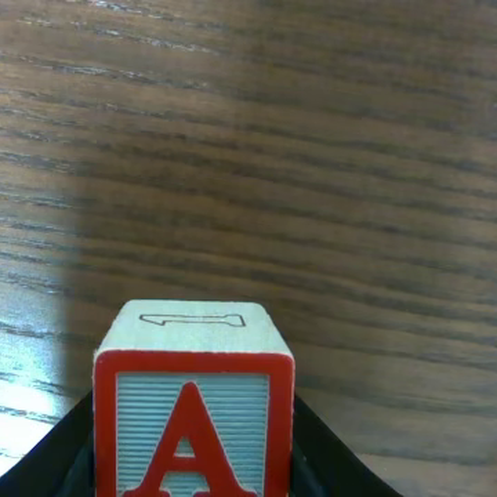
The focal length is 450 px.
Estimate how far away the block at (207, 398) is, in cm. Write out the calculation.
Physical size ≈ 2.9 cm
Endpoints: (94, 398), (291, 398)
Apparent size = 291 - 94 = 197 px
Distance = focal length · physical size / apparent size = 450 · 2.9 / 197 = 6.6 cm
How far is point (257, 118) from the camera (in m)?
0.090
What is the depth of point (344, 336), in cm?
9.6
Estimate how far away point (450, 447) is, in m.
0.100
